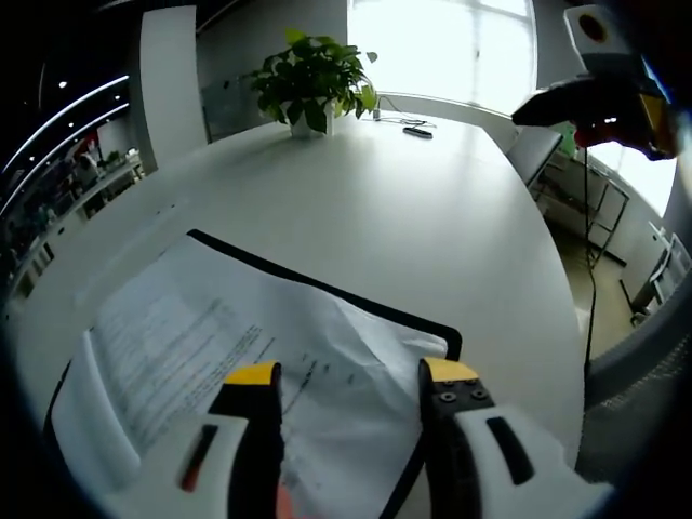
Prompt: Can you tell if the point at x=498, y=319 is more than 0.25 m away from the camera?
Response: no

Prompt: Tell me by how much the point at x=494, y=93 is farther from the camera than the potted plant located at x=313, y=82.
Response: about 0.855 m

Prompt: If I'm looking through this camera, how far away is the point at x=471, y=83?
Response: about 1.350 m

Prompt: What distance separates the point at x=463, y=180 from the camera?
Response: about 0.349 m

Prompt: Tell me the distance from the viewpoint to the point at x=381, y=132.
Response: about 0.655 m

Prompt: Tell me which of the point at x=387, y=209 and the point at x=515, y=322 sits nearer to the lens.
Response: the point at x=515, y=322

